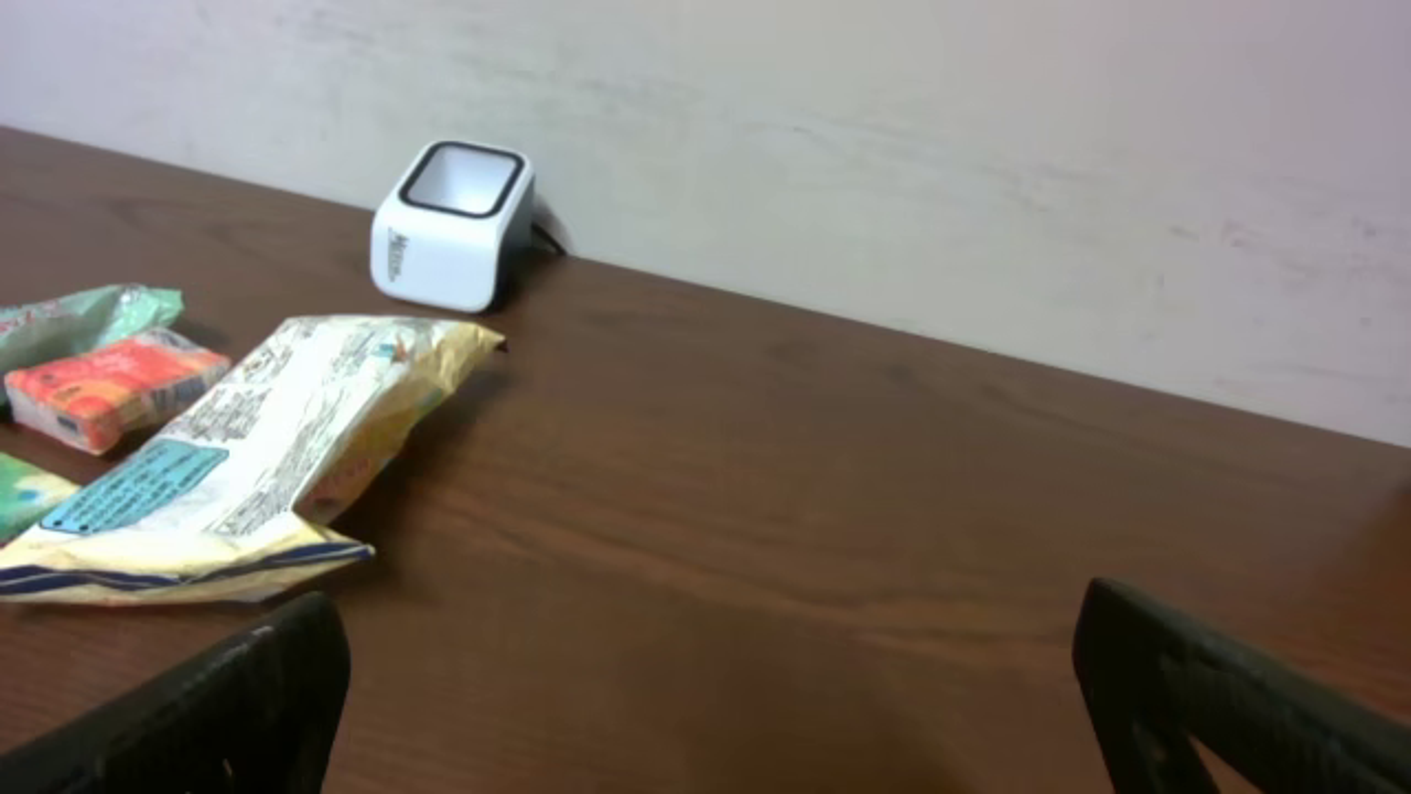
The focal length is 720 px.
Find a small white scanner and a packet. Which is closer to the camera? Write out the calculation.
Small white scanner: pixel (453, 219), depth ≈ 48.4 cm
Packet: pixel (192, 528), depth ≈ 24.5 cm
Compare the depths: 24.5 < 48.4
Closer to the camera: packet
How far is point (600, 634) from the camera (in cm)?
29.4
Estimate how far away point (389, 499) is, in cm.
33.9
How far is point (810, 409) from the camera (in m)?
0.474
